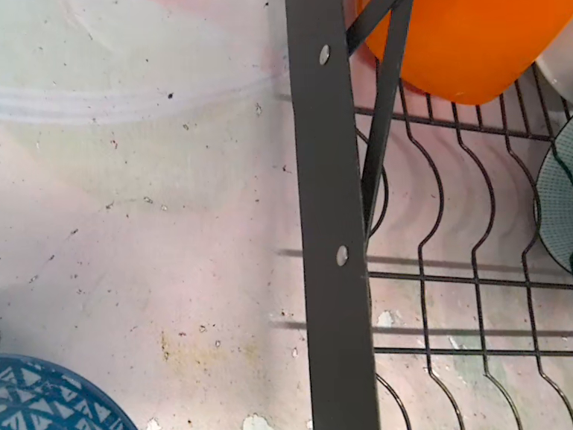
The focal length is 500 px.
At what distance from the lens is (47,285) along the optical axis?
8.78 inches

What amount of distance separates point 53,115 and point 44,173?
31 mm

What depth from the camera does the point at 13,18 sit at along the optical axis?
10.42 inches

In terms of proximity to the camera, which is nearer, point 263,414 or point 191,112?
point 263,414

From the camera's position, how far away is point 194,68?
30.3 cm

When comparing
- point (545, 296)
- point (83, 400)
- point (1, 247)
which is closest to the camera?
point (83, 400)

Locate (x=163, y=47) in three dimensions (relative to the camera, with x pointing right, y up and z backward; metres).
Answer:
(-0.074, 0.089, -0.299)

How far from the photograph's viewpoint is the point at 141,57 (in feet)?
0.951

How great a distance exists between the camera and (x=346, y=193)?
0.240 meters

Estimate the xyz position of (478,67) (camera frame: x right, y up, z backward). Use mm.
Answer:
(101, 72, -326)

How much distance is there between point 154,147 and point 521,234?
23.4 cm

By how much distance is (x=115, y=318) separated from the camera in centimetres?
23.2

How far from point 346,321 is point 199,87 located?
6.10 inches

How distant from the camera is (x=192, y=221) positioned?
268mm

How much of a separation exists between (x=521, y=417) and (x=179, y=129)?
0.812ft

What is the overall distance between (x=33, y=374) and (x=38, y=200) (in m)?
0.110

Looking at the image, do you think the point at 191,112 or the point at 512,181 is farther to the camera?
the point at 512,181

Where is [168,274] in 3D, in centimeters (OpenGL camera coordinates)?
(-6.2, -2.9, -25.2)

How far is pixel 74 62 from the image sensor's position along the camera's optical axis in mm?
271

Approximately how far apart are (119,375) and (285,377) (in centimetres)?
8.7

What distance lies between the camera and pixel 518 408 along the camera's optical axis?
308 mm

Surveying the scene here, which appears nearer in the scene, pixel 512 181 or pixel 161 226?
pixel 161 226

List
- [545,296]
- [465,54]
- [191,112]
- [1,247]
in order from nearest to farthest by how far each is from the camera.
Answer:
[1,247]
[191,112]
[465,54]
[545,296]
